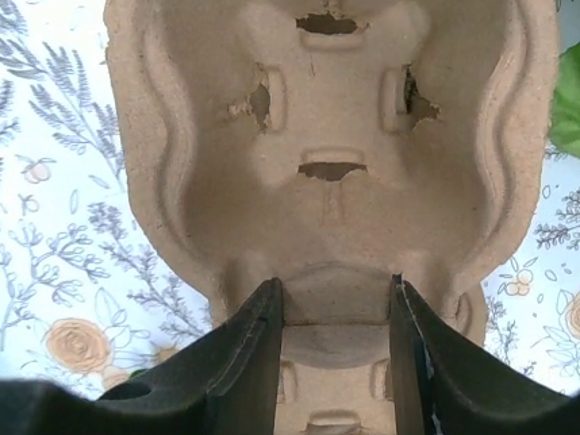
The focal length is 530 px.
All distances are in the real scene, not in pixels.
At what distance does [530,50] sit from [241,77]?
80 millimetres

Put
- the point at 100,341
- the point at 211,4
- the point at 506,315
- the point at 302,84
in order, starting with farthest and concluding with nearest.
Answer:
the point at 100,341
the point at 506,315
the point at 302,84
the point at 211,4

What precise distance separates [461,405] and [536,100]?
0.086 m

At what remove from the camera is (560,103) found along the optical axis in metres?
0.165

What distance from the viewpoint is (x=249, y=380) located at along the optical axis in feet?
0.299

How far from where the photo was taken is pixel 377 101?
0.165 m

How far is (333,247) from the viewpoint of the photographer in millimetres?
148

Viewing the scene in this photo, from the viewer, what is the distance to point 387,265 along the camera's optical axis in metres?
0.145

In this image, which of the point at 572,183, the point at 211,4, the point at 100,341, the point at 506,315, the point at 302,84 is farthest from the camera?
the point at 100,341

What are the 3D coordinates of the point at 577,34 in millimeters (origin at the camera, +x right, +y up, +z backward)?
(132, 84, -232)

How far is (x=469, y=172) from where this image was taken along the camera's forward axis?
13.7cm

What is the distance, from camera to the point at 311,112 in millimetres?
169

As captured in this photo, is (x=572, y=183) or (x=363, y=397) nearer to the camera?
(x=363, y=397)

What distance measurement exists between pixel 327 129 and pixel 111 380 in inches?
9.46

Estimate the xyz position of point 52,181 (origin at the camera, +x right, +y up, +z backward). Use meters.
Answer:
(-0.122, 0.018, -0.286)

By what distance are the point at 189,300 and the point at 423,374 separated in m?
0.234

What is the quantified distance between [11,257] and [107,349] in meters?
0.074

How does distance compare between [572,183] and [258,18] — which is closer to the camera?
[258,18]

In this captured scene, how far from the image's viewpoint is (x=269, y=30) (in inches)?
6.16

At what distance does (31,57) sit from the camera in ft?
0.860

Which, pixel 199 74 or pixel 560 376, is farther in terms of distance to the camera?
pixel 560 376

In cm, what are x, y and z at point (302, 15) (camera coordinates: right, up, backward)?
(0.4, 5.8, -15.3)

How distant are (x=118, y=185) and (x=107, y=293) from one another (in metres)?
0.067
